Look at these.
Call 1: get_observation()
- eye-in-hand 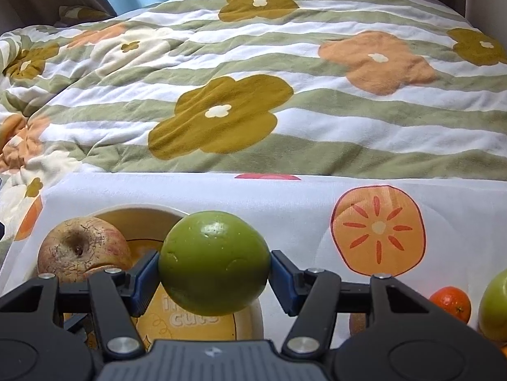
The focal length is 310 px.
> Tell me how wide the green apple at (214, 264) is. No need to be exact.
~2 inches
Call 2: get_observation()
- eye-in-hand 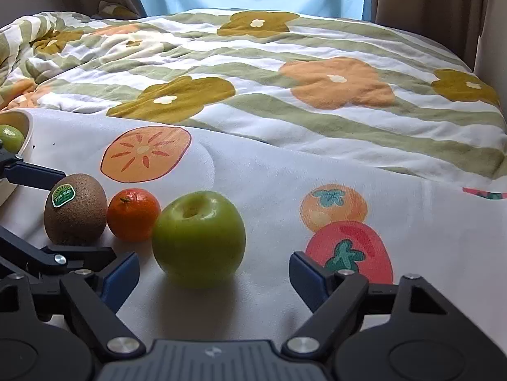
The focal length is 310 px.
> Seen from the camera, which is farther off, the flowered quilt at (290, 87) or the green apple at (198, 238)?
the flowered quilt
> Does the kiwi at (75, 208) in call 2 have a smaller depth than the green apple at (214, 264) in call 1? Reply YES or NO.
NO
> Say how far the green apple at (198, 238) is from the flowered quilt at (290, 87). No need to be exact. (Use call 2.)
~24 inches
